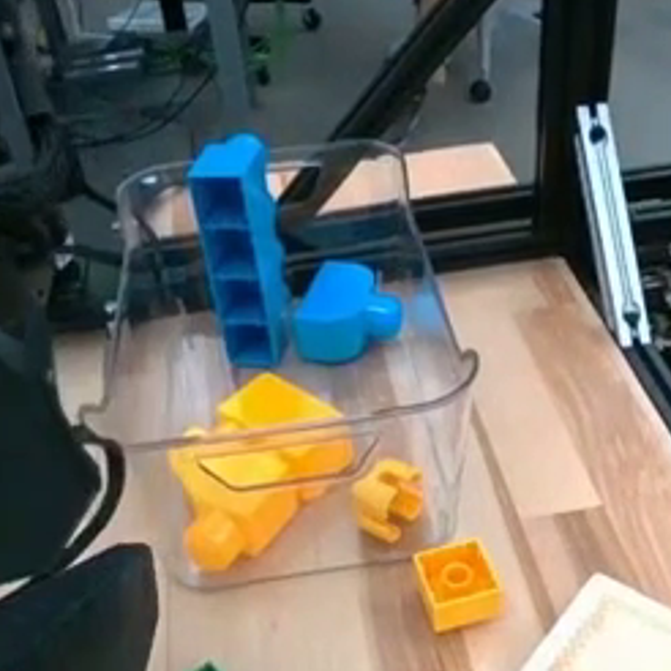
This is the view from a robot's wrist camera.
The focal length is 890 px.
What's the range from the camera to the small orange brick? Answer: approx. 396 mm
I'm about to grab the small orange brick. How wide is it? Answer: approx. 36 mm
